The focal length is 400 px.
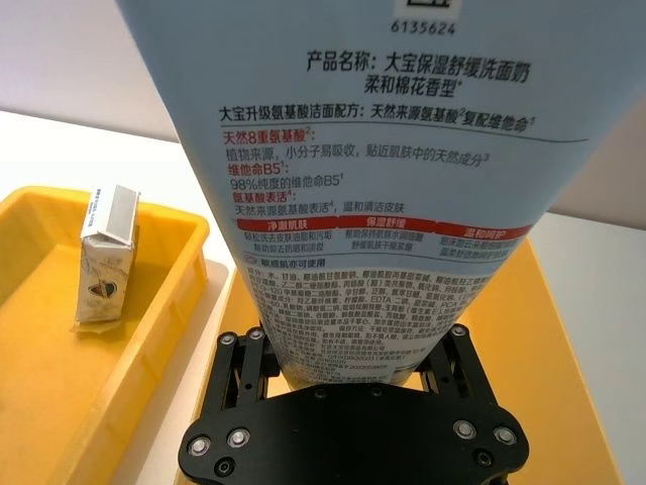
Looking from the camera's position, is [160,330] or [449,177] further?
[160,330]

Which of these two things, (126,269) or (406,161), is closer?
(406,161)

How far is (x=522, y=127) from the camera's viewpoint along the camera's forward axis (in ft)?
0.20

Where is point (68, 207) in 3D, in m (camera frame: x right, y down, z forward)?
(-0.227, -0.030, 0.348)

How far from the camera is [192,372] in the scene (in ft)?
1.06

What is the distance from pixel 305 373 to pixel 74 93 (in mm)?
543

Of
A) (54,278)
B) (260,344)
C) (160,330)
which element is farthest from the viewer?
(54,278)

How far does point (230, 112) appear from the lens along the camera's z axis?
0.198ft

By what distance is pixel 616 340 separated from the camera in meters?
0.39

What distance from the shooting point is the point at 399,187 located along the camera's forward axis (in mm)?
70

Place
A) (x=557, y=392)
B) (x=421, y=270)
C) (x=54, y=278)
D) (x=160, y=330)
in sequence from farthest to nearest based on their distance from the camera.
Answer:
(x=54, y=278) > (x=160, y=330) > (x=557, y=392) > (x=421, y=270)

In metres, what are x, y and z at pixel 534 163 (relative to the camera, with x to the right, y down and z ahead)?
(0.034, -0.013, 0.064)

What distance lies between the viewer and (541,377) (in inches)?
10.46

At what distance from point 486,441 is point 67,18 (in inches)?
21.68

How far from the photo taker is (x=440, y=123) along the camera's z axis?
61mm

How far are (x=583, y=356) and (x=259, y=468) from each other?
1.277 ft

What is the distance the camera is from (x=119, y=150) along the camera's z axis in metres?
0.50

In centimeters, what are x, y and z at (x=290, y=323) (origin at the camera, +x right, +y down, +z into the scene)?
(-0.9, 2.1, 10.4)

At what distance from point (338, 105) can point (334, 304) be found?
0.05 m

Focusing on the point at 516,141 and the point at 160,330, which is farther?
the point at 160,330

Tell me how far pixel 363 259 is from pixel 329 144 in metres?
0.03

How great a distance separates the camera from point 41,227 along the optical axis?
0.37 metres
